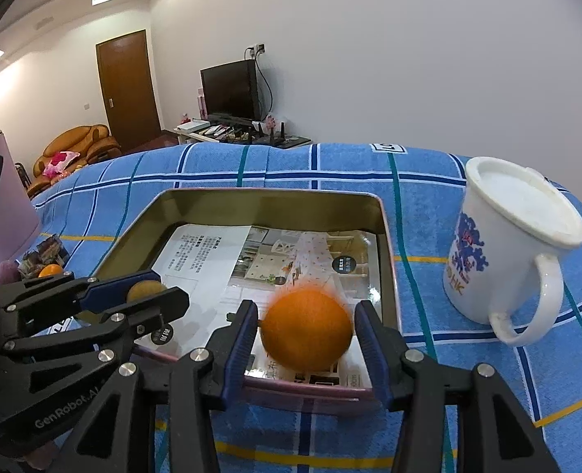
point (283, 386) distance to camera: 9 centimetres
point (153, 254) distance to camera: 22 centimetres
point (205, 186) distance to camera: 26 centimetres
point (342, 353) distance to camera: 11 centimetres
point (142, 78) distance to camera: 309 centimetres
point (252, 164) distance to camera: 25 centimetres
